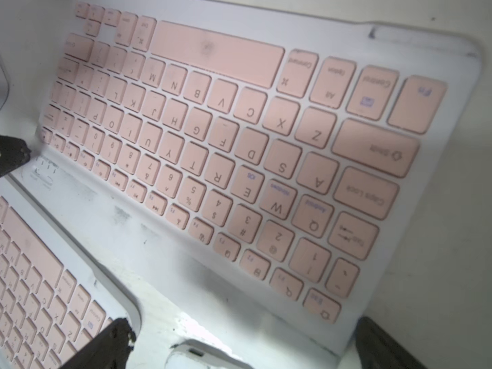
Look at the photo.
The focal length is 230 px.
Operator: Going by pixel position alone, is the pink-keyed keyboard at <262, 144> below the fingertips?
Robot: No.
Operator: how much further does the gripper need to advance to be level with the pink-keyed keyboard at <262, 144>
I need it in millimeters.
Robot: Around 52 millimeters forward.
